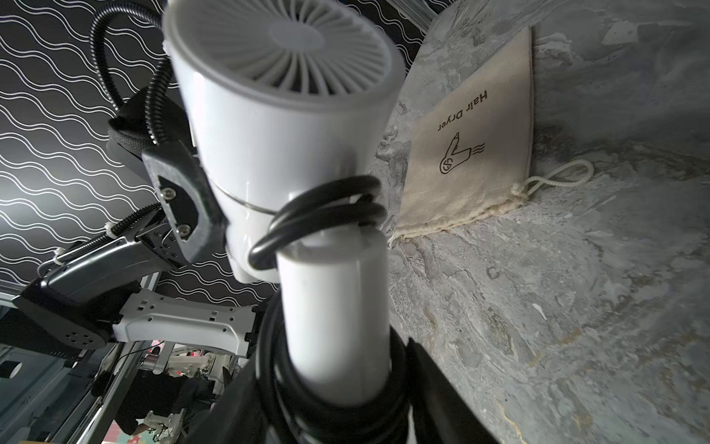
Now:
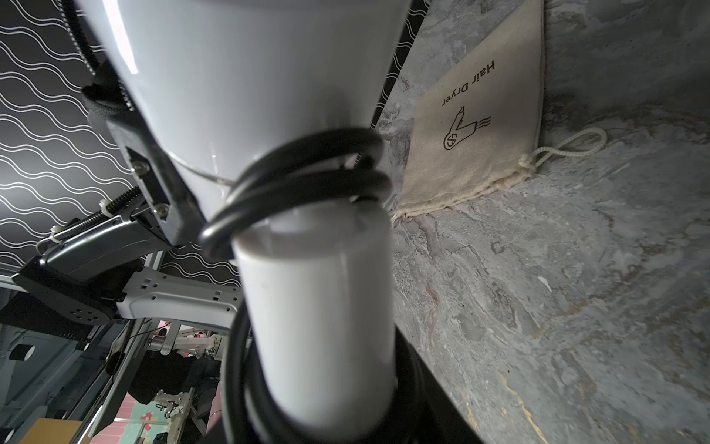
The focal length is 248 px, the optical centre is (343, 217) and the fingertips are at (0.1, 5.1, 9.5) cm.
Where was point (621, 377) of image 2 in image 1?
[616, 409]
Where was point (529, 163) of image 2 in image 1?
[521, 192]
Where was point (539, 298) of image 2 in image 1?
[534, 325]
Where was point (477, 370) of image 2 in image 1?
[475, 398]
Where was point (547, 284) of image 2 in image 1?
[541, 311]
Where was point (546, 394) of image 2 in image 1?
[543, 425]
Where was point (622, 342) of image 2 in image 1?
[615, 373]
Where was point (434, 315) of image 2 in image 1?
[432, 339]
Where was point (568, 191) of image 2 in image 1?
[559, 220]
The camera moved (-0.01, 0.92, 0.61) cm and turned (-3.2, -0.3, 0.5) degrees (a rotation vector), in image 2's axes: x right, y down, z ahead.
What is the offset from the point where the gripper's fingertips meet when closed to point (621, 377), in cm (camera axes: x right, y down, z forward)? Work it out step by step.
In image 1: (616, 409)
Lens distortion: small, but non-square pixels can throw off triangulation
Depth ≈ 15.1 cm
Right of the camera ≈ 16.9 cm
Down from the camera ≈ 9.1 cm
Offset = (right, down, depth) - fingertips = (16.9, 9.1, 15.1) - (0.1, 5.1, 9.5) = (16.8, 4.0, 5.6) cm
If I closed now, would that point be between the fingertips? no
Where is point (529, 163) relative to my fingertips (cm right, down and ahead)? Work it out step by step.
In image 1: (521, 192)
Lens distortion: small, but non-square pixels can throw off triangulation
Depth ≈ 23.5 cm
Right of the camera ≈ 17.7 cm
Down from the camera ≈ -4.8 cm
Offset = (right, down, depth) - fingertips = (17.7, -4.8, 23.5) - (0.1, 5.1, 9.5) = (17.6, -9.9, 14.0) cm
If I closed now, would that point be between the fingertips? no
